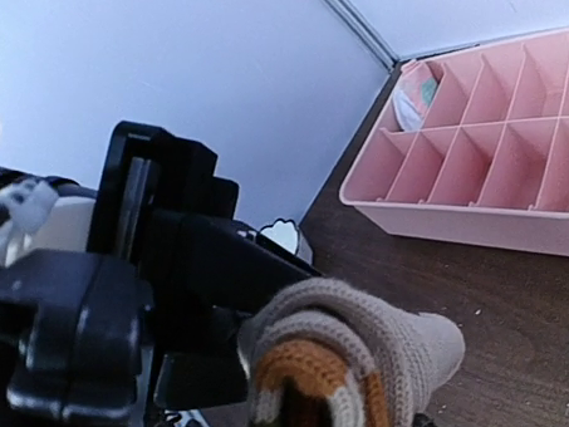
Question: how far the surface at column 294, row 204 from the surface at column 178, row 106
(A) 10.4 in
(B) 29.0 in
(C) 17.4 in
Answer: (A)

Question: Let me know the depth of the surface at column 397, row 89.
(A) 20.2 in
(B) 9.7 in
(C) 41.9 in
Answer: (A)

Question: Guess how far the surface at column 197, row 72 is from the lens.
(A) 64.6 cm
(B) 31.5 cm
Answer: (A)

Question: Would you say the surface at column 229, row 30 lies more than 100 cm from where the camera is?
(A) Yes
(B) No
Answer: (B)

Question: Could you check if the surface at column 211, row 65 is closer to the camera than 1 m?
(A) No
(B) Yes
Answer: (B)

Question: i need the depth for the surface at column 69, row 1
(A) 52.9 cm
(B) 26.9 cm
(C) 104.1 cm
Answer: (A)

